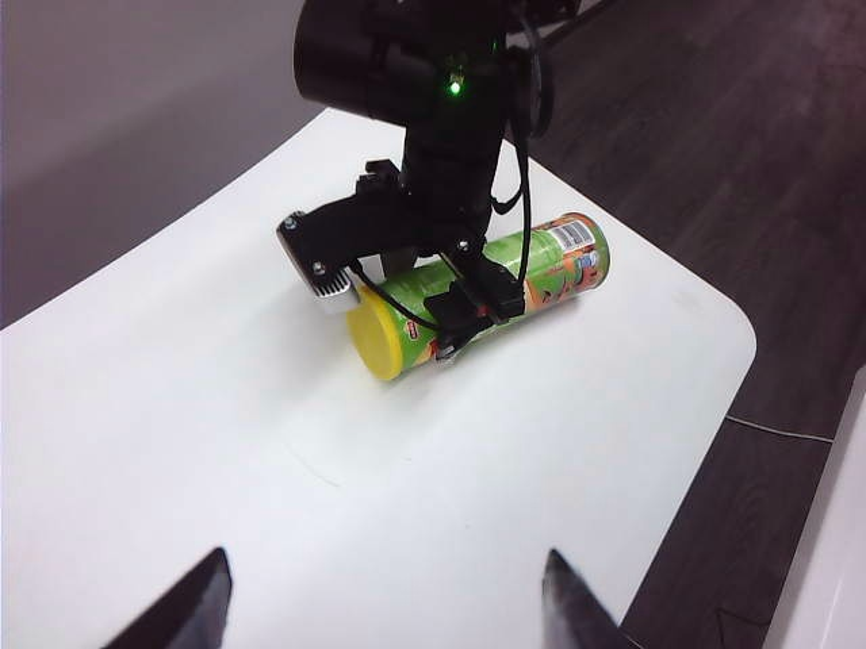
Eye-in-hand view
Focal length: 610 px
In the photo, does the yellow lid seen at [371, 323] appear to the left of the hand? yep
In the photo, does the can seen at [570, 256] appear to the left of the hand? nope
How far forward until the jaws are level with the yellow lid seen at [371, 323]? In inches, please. approximately 11.6in
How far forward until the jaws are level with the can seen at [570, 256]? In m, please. approximately 0.376m
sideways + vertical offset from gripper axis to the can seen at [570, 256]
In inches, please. right: 4.0in and down: 4.0in
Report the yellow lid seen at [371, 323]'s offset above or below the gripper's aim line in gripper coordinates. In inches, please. down: 4.7in
